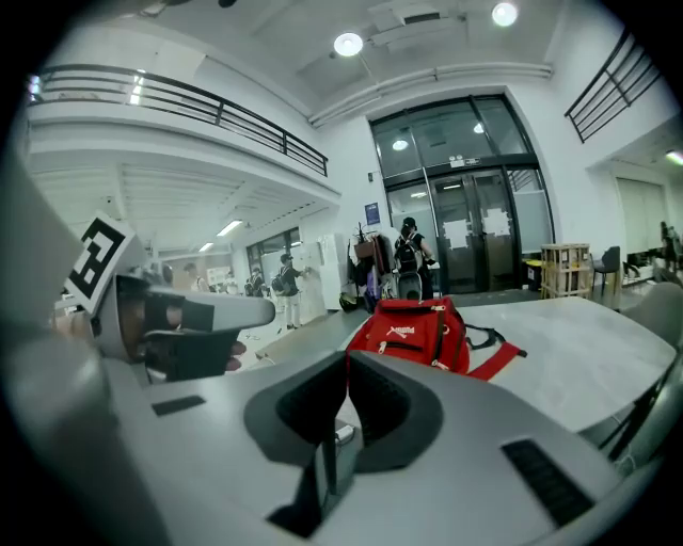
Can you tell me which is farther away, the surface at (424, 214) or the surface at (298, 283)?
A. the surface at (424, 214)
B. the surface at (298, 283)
B.
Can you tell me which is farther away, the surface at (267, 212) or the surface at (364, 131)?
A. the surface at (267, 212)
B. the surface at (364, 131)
A.
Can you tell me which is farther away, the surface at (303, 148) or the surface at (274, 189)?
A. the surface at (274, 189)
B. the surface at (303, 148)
B.
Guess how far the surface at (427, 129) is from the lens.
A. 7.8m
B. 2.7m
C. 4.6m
B.
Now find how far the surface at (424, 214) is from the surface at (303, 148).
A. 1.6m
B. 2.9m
B.
